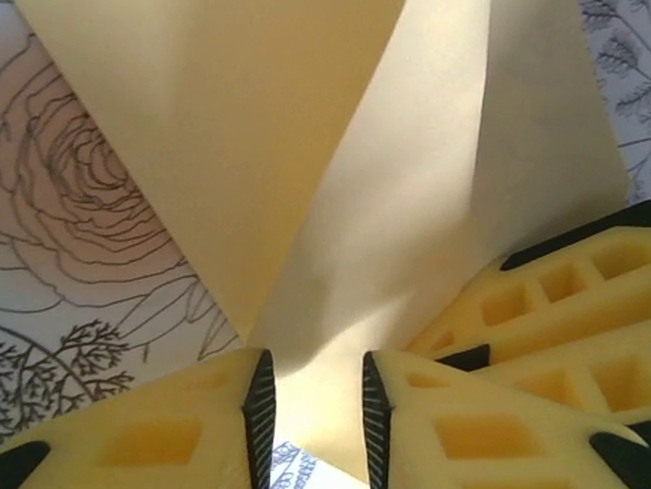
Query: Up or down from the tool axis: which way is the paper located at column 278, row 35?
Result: up
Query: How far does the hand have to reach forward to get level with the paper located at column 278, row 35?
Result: 19 mm
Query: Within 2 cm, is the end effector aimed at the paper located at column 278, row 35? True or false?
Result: false
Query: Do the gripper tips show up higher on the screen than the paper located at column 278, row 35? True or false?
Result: false
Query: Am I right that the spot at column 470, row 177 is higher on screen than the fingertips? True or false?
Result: true
